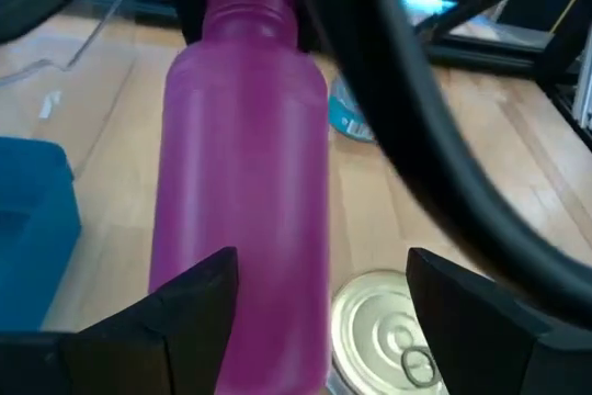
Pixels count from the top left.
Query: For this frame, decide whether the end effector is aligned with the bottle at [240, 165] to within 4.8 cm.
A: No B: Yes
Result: B
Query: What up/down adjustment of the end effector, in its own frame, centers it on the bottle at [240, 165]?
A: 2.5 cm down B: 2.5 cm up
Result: B
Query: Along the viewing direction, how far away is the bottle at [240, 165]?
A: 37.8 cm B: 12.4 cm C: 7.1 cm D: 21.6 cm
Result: B
